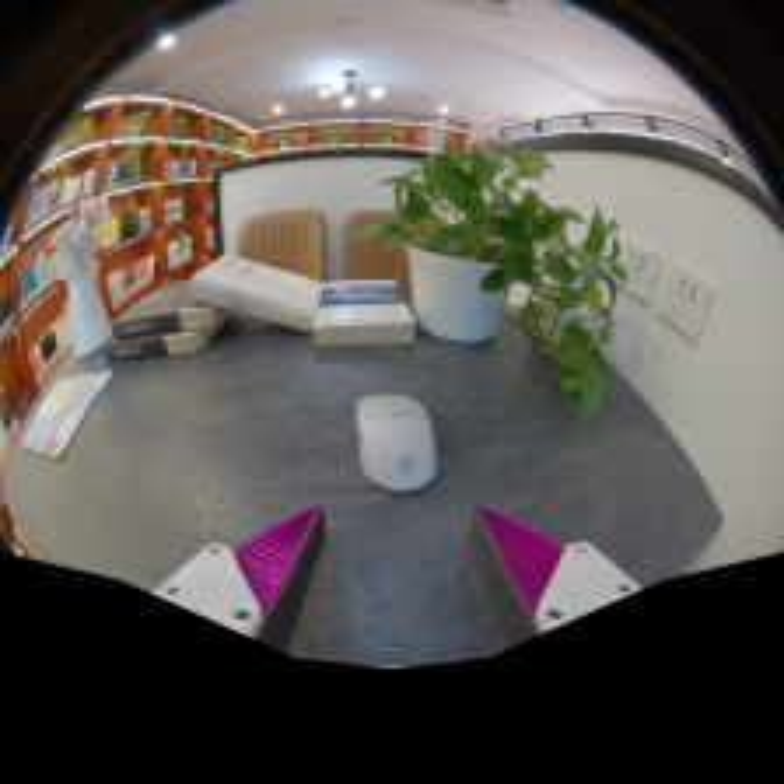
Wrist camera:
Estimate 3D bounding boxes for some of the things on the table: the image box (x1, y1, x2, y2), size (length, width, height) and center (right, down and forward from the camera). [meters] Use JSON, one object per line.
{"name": "white computer mouse", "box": [357, 396, 438, 494], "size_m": [0.086, 0.057, 0.039], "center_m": [0.003, 0.040, 0.251]}

